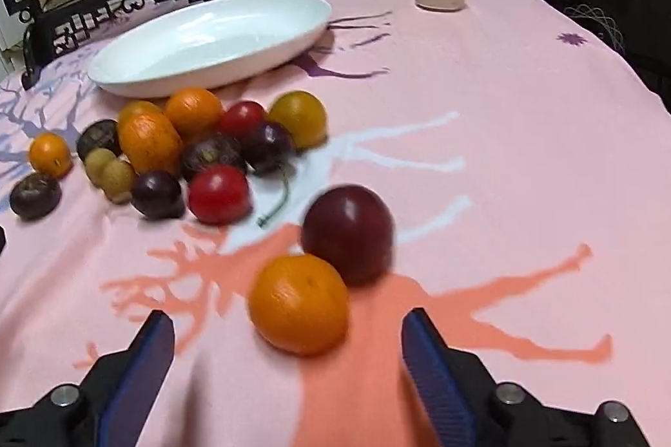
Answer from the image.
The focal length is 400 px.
The red fruit seen at x=220, y=192 has a width of 3.2 cm.
Of the pair the white plate seen at x=213, y=44 and the red fruit seen at x=220, y=192, the one farther out is the white plate.
Edge to edge, the orange seen at x=299, y=297 spans 3.7 cm.
